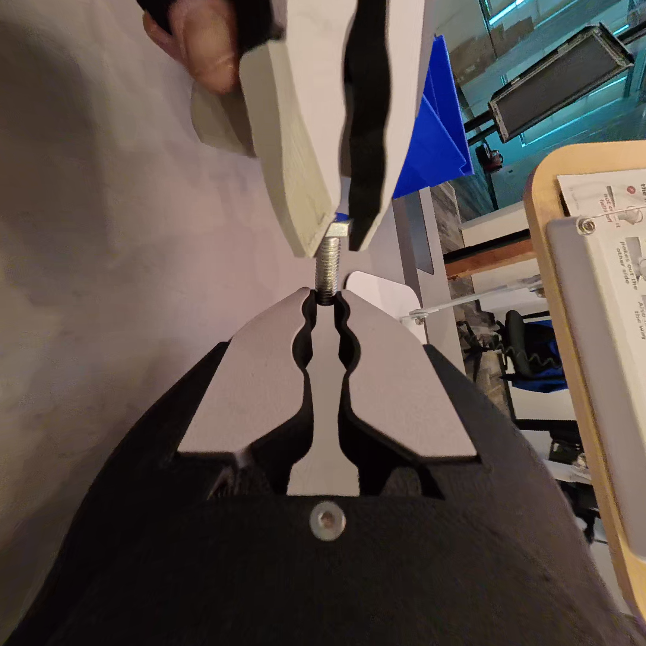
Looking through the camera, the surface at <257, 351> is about 9.3 cm away.
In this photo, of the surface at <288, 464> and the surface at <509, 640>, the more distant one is the surface at <288, 464>.
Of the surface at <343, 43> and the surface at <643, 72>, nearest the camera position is the surface at <343, 43>.
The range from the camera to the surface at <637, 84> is 397.1 cm.
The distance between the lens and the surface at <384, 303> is 33.3 cm.
